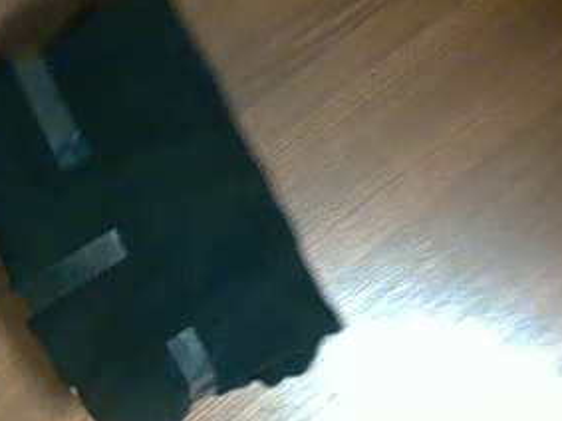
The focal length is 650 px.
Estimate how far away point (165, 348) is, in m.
0.272
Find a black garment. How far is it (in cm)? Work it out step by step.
Pixel: (141, 187)
Opposite edges: (11, 281), (252, 159)
Span in the image = sqrt((252 - 11)^2 + (281 - 159)^2) = 270 px
Actual span: about 11.5 cm
Depth = focal length * actual span / span in the image = 650 * 11.5 / 270 = 27.7 cm
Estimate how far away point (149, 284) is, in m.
0.267
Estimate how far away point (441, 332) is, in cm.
36.7
